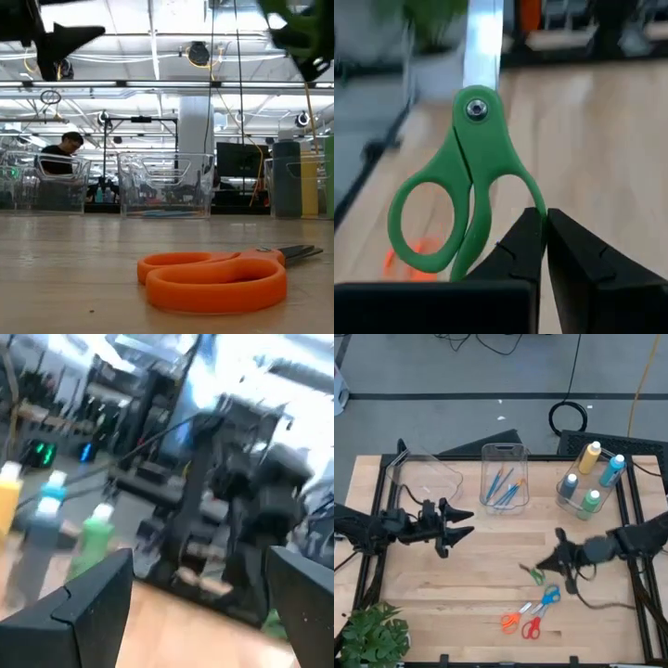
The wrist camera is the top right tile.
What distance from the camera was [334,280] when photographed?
307 mm

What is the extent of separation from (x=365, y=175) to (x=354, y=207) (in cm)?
5.9

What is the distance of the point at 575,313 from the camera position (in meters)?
0.070

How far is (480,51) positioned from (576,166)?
11.44 inches

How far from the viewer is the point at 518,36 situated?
589 millimetres

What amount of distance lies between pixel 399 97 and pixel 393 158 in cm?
19.1

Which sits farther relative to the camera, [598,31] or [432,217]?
[598,31]

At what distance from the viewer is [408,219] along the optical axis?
13.99 inches

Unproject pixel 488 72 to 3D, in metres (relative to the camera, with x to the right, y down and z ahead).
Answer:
(-0.004, -0.035, 0.110)

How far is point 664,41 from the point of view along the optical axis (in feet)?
1.910

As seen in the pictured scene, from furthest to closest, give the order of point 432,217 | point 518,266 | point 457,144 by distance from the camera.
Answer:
point 432,217 > point 457,144 > point 518,266

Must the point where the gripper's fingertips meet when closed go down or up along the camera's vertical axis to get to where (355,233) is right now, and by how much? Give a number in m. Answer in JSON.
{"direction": "down", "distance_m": 0.057}

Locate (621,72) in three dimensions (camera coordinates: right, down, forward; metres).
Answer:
(0.226, -0.177, 0.549)

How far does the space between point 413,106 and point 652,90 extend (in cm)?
42.1

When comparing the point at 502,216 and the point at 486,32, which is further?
the point at 502,216

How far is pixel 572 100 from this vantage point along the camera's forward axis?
0.499 m

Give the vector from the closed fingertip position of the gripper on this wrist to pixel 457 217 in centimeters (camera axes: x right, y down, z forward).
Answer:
(-3.1, -0.1, 0.1)

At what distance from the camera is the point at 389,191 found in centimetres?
39.6

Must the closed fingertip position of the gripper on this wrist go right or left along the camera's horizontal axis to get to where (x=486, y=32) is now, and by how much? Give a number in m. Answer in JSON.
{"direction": "left", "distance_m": 0.020}

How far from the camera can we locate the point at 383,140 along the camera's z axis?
18.87 inches

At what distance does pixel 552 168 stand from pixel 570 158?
1.23 inches

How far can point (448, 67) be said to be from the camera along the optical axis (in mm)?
517

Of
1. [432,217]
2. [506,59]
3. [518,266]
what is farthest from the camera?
[506,59]

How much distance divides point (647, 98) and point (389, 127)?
42.7 centimetres

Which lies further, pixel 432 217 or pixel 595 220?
pixel 432 217

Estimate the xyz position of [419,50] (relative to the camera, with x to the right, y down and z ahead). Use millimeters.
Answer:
(-142, -205, 533)

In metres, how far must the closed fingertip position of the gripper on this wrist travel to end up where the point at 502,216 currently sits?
0.232
